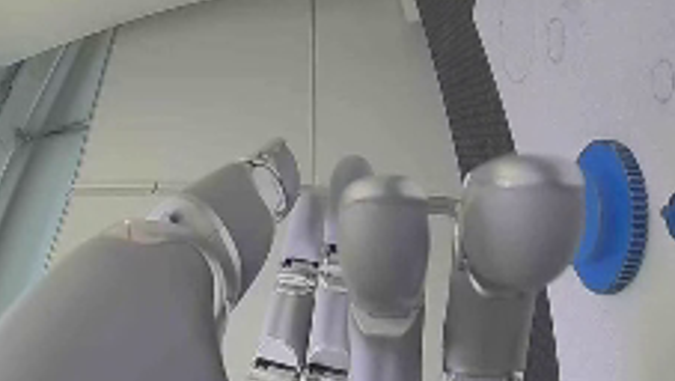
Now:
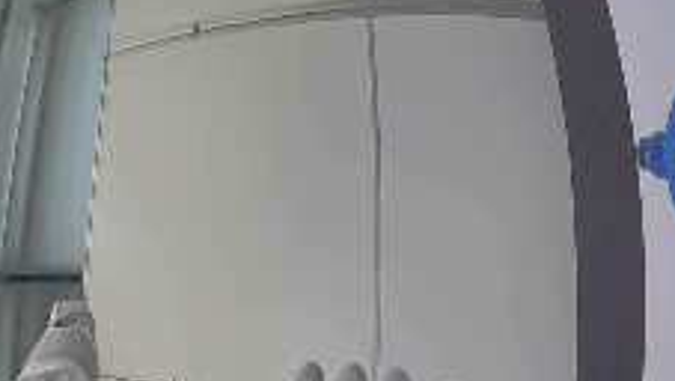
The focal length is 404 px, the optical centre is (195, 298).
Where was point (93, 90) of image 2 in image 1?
[51, 222]
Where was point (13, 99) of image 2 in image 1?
out of view
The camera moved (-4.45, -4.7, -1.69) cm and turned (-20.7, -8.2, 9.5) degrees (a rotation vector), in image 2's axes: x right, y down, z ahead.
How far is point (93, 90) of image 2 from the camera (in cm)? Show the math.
In image 1: (51, 222)
Lens distortion: too large to triangulate
Estimated depth ≈ 155.7 cm
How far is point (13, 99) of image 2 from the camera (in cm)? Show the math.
In image 1: out of view, so can't triangulate
Estimated depth ≈ 167.7 cm
